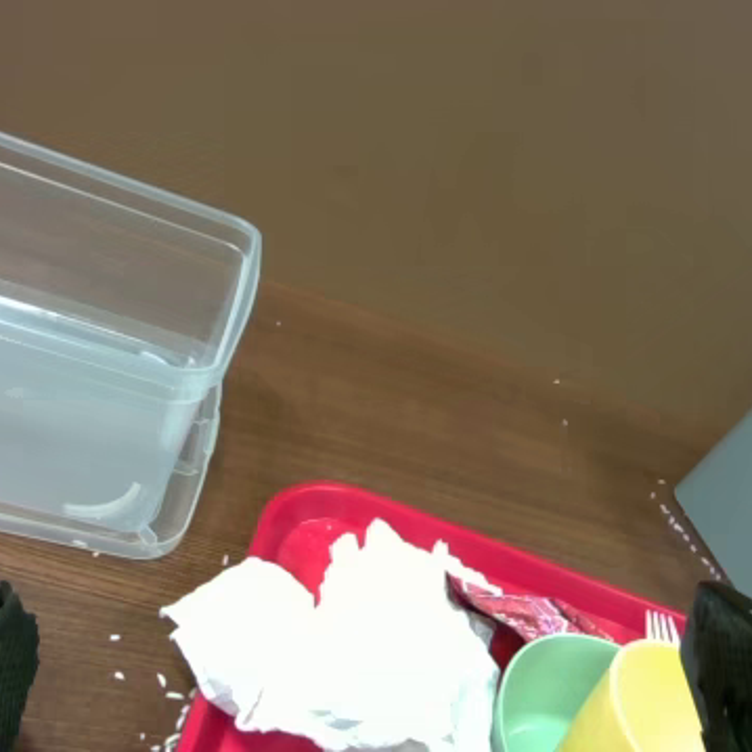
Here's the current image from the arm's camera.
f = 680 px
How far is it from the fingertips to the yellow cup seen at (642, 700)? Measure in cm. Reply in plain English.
The separation between the fingertips and the yellow cup seen at (642, 700) measures 21.7 centimetres.
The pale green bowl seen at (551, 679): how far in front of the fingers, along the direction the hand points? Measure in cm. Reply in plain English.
Depth-wise, along the approach, the pale green bowl seen at (551, 679) lies in front of the fingers by 13.9 centimetres.
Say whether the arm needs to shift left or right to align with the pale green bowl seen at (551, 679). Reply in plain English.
Relative to my fingers, the pale green bowl seen at (551, 679) is on my right.
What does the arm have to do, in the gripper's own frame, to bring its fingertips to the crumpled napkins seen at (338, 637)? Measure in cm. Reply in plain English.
Using the gripper's own axes, the move from the fingertips to the crumpled napkins seen at (338, 637) is 0.9 centimetres to the left, 16.3 centimetres down and 14.7 centimetres forward.
